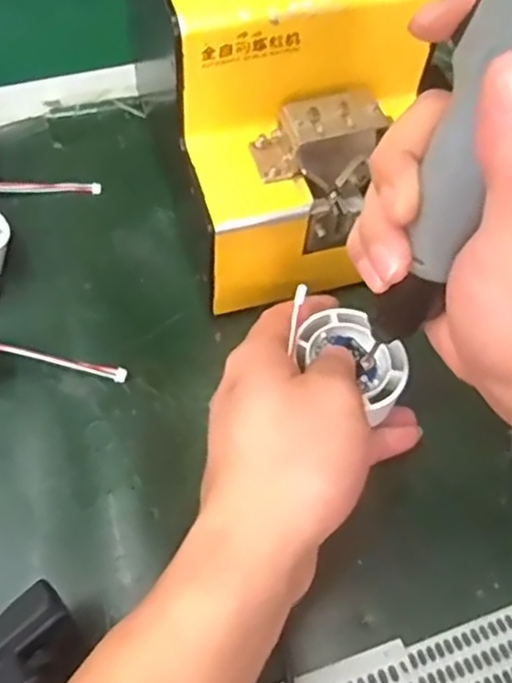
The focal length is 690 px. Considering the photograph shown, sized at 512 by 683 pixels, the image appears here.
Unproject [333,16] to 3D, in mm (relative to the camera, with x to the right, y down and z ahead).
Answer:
(33, -139, 289)

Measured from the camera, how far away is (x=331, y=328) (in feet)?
1.094

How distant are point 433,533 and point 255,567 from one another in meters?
0.127

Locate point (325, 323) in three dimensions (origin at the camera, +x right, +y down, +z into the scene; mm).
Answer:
(33, -9, 334)

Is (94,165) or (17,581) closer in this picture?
(17,581)

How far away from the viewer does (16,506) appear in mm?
314

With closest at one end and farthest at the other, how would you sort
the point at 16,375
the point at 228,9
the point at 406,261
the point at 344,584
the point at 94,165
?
1. the point at 406,261
2. the point at 228,9
3. the point at 344,584
4. the point at 16,375
5. the point at 94,165

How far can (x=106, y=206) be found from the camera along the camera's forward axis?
403 millimetres

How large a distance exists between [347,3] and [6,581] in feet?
0.935

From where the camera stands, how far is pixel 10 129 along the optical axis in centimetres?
42.4

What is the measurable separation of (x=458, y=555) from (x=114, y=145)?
0.998 ft

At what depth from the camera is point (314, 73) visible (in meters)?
0.311

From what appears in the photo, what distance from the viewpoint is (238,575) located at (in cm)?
22.7

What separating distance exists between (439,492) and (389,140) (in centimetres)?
17.5

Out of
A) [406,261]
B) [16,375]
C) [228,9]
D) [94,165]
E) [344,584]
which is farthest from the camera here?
[94,165]

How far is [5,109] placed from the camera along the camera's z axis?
44.3 centimetres

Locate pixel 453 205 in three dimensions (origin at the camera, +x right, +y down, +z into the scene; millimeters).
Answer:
(63, -44, 223)

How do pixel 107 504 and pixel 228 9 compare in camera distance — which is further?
pixel 107 504

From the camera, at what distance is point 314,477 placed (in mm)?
243

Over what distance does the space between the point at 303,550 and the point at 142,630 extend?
5.7 cm

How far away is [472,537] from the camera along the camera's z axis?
1.070ft

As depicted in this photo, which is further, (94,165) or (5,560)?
(94,165)

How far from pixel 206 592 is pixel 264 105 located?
213 mm
